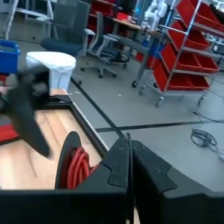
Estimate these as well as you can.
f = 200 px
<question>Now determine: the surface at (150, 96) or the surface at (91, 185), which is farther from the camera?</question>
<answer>The surface at (150, 96).</answer>
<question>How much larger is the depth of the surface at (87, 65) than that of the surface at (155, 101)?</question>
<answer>0.51 m.</answer>
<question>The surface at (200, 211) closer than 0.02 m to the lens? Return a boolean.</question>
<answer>False</answer>
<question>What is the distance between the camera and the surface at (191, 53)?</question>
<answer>3.07 m.</answer>
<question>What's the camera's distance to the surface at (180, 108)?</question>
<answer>3.28 m.</answer>
